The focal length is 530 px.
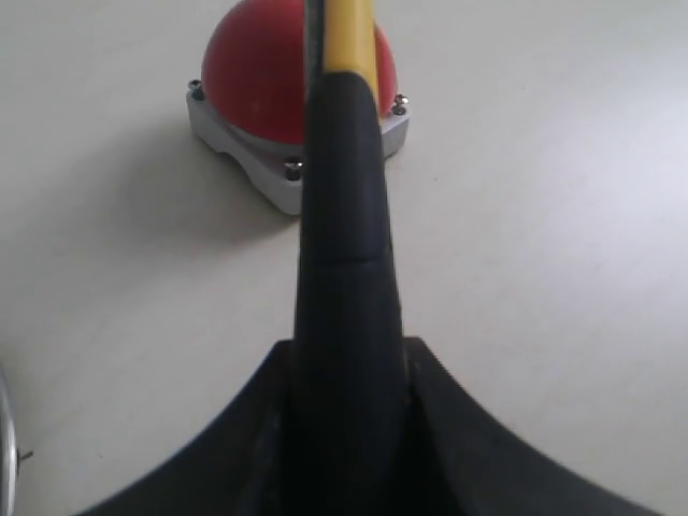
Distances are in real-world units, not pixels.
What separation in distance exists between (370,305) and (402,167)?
19.8cm

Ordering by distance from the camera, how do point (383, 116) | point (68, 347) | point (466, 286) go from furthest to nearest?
point (383, 116) → point (466, 286) → point (68, 347)

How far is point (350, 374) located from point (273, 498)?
0.023 meters

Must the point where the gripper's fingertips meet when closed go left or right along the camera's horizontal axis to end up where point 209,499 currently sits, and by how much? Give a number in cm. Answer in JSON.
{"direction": "left", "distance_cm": 1.7}

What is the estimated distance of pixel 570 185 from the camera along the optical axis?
0.276 m

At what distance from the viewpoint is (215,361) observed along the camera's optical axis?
0.694ft

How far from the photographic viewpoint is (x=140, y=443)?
193 millimetres

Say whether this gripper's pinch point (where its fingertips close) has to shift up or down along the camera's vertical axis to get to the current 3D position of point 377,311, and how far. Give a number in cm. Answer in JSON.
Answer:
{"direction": "up", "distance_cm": 1.9}

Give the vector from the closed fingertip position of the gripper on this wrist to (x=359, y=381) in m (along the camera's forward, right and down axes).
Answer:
(-0.039, 0.001, -0.009)

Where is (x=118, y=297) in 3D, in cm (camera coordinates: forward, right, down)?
(22.4, -9.4, 2.7)

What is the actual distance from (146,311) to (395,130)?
143 mm

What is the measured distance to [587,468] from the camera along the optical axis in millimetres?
199

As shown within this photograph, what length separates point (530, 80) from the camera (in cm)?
32.2

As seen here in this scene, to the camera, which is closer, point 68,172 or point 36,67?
point 68,172

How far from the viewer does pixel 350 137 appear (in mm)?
100

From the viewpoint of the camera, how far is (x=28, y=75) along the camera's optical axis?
0.296 m

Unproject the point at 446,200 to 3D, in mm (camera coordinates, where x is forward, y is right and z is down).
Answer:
(265, 52, -17)

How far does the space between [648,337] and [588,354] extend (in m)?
0.030

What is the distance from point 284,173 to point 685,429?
192mm

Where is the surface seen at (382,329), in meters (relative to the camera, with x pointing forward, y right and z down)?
(0.085, 0.006, 0.015)

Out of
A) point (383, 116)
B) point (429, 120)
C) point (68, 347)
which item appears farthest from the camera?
point (429, 120)

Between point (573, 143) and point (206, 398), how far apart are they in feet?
0.754

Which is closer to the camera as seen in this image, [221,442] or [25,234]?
[221,442]

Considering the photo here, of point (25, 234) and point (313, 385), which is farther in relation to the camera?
point (25, 234)

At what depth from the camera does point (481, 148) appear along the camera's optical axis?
0.941 feet

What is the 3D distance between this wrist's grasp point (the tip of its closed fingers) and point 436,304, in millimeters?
119

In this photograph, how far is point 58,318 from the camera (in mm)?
218
